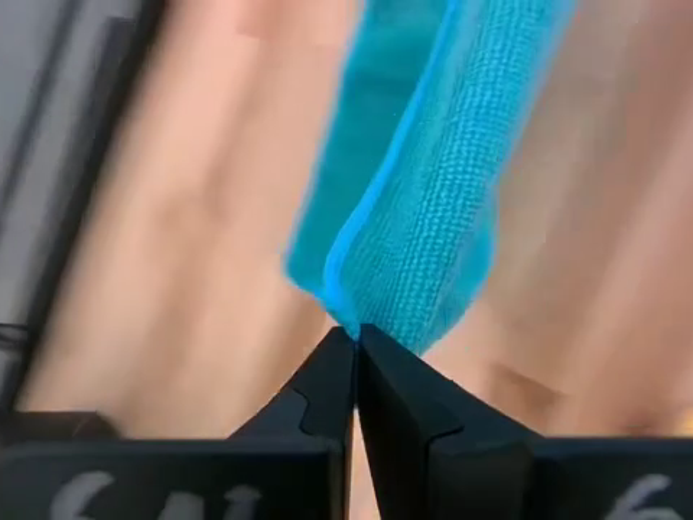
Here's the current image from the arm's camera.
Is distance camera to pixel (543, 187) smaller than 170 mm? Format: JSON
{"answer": false}
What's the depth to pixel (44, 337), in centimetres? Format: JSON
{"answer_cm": 36.6}
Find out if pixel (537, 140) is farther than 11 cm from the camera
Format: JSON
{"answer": true}
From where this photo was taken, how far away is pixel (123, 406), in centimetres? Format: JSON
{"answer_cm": 33.5}
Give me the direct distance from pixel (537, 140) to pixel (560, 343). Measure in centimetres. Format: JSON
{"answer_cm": 11.0}
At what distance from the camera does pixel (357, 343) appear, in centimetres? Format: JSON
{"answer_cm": 9.6}
